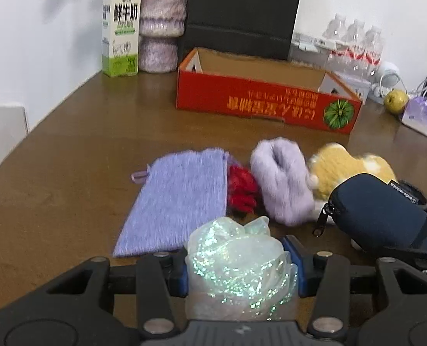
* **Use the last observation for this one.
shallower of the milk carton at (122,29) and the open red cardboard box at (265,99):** The open red cardboard box
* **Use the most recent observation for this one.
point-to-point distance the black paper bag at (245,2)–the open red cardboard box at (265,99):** 29 cm
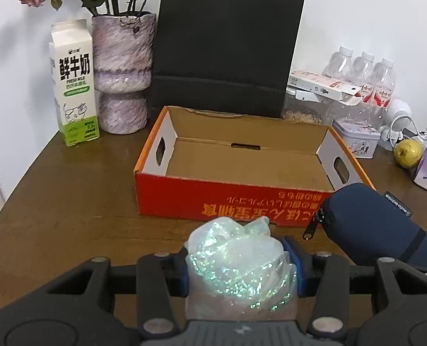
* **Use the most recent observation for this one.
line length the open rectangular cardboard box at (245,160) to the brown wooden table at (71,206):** 31 cm
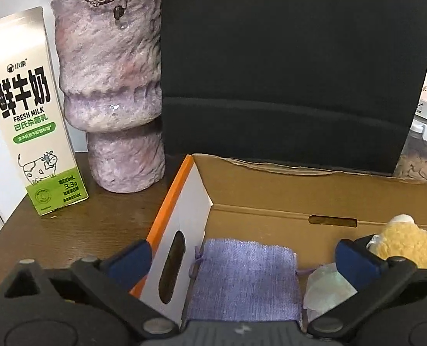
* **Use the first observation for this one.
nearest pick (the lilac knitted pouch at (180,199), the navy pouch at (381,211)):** The navy pouch
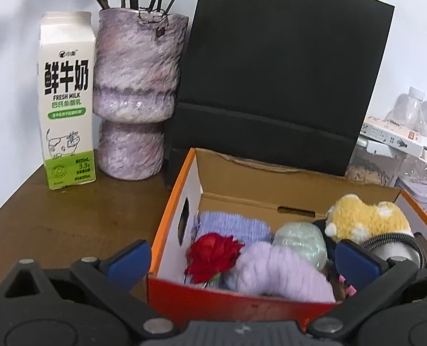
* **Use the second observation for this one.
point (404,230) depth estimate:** 16 cm
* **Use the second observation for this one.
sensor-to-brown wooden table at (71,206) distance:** 38 cm
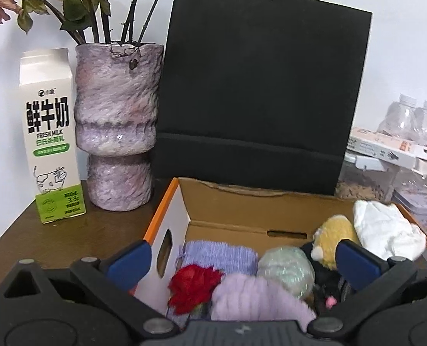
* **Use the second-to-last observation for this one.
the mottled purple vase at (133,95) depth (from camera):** 34 cm
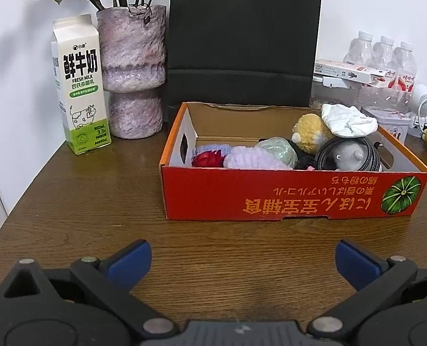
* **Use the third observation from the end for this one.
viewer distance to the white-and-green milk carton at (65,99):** 31 cm
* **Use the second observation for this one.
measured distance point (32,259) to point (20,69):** 52 cm
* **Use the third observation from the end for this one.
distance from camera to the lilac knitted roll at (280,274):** 20 cm
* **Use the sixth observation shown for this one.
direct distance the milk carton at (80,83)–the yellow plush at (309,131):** 36 cm
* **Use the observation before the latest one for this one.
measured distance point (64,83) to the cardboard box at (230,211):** 27 cm
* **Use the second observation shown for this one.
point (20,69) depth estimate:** 57 cm
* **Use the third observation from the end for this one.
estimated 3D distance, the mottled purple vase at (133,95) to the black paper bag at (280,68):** 19 cm
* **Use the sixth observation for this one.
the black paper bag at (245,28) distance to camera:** 43 cm
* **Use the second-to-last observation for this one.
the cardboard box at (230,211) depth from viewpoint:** 39 cm
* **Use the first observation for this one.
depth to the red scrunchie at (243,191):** 26 cm
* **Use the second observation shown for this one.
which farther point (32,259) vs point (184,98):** Point (184,98)
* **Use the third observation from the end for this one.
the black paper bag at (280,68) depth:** 34 cm
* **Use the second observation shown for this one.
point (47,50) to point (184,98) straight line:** 37 cm
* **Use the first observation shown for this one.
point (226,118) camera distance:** 48 cm
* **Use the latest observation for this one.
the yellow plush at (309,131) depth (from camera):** 38 cm
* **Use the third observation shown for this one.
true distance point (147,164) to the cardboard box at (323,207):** 21 cm
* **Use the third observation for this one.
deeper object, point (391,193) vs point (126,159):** Point (126,159)
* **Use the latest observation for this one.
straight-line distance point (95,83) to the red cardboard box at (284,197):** 35 cm
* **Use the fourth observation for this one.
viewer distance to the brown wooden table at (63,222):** 31 cm
